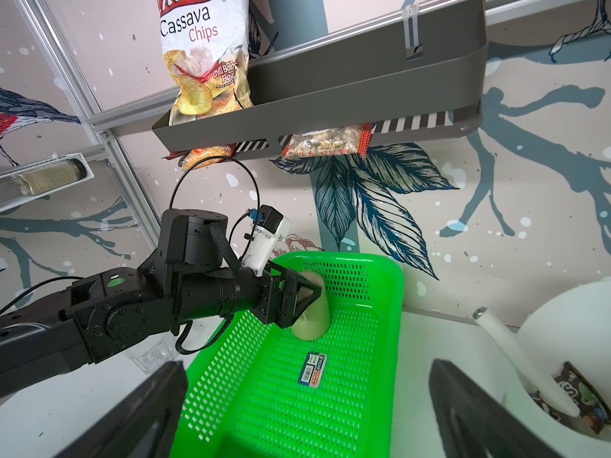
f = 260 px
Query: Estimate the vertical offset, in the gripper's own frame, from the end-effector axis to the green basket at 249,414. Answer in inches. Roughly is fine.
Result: 12 inches down
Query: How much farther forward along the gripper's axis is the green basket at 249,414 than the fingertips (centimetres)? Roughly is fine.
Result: 16 centimetres
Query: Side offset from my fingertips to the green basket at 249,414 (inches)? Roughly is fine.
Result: 3 inches to the left
